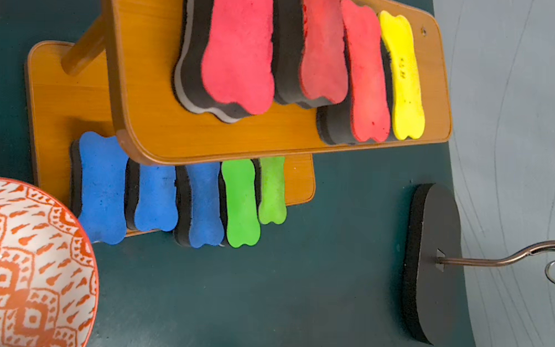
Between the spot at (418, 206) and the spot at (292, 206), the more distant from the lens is the spot at (418, 206).
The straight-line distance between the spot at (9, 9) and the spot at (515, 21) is 751 mm.
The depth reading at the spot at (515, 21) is 724 mm.
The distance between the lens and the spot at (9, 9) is 214 mm.
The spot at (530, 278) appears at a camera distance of 714 mm.
